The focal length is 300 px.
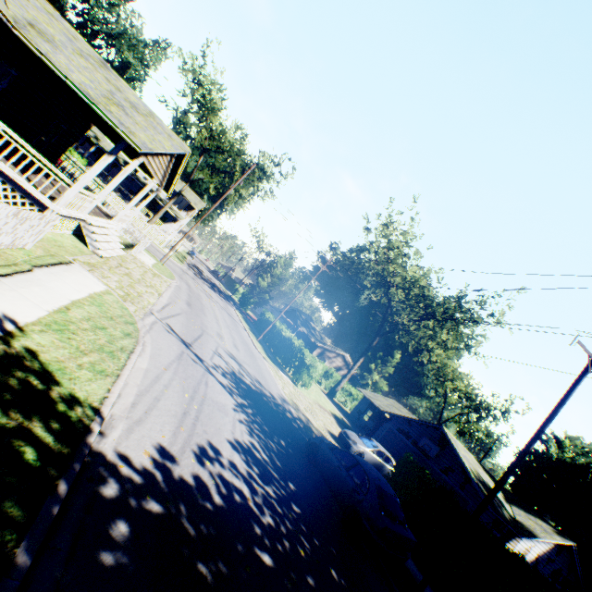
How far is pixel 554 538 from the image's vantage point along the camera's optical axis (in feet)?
69.1

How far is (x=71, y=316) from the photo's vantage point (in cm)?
704

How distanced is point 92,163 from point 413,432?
2129 inches

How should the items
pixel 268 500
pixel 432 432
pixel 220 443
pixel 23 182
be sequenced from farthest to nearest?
pixel 432 432, pixel 23 182, pixel 220 443, pixel 268 500

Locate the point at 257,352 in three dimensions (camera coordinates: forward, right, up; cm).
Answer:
(2483, -322, -477)

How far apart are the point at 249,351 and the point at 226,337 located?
2716 millimetres

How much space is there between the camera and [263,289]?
7281cm

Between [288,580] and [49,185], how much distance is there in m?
16.1

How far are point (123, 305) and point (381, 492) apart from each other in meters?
10.5

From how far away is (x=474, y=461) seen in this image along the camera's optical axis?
2448 centimetres

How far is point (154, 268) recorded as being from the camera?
20516mm

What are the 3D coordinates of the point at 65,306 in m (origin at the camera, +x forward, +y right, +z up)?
(7.21, -5.62, -0.26)

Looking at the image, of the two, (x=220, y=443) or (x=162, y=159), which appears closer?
(x=220, y=443)

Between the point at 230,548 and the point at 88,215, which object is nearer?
the point at 230,548

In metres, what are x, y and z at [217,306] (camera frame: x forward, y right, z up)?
(30.67, -8.10, -1.10)

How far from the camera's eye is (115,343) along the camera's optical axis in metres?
7.55

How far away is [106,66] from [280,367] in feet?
76.1

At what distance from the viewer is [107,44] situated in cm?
6719

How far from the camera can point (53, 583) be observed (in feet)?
9.52

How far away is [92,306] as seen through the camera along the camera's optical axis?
27.5 ft

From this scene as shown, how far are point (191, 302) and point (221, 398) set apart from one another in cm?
1234

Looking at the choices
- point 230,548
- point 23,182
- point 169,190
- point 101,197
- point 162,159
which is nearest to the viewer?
point 230,548

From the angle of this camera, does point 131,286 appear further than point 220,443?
Yes
